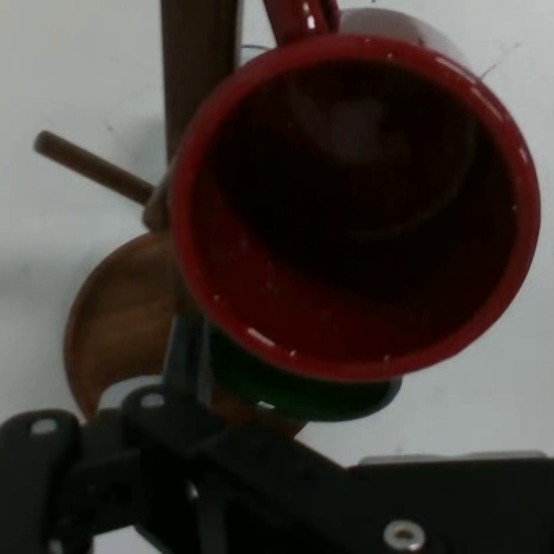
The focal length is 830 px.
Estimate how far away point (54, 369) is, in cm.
44.3
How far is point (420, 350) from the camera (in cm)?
23.5
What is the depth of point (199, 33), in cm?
24.4
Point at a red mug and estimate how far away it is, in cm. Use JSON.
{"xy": [355, 198], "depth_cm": 31.2}
